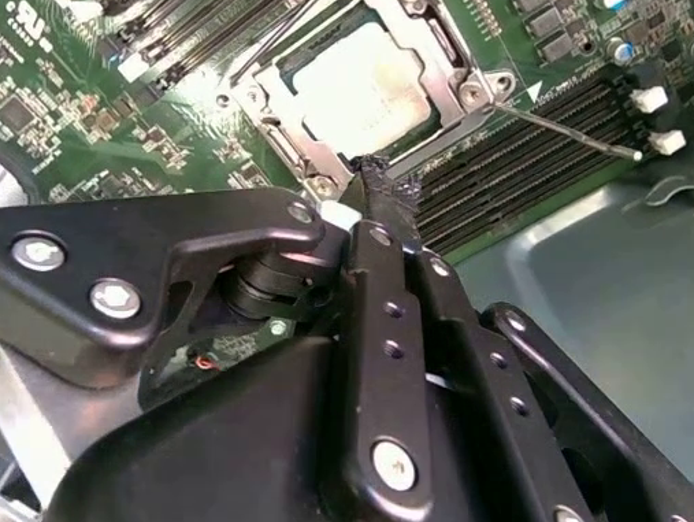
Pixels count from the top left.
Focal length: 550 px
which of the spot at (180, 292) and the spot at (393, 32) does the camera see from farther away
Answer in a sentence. Between the spot at (180, 292) and the spot at (393, 32), the one lying at greater depth is the spot at (393, 32).
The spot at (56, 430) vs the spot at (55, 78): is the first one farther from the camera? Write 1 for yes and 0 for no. 0
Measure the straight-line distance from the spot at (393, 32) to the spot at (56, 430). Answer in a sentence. The distance of the spot at (393, 32) from the spot at (56, 430) is about 6.7 in.
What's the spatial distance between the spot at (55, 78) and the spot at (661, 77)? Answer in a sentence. A string stretched from the spot at (55, 78) to the spot at (661, 77) would measure 9.0 in.
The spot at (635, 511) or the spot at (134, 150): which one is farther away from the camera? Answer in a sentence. Depth comparison of the spot at (635, 511) and the spot at (134, 150): the farther is the spot at (134, 150).
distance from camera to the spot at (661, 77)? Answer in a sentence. Relative to the camera, the spot at (661, 77) sits at a depth of 7.7 in.
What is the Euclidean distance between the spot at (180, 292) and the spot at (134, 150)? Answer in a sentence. The 3D distance between the spot at (180, 292) and the spot at (134, 150) comes to 5.9 in.
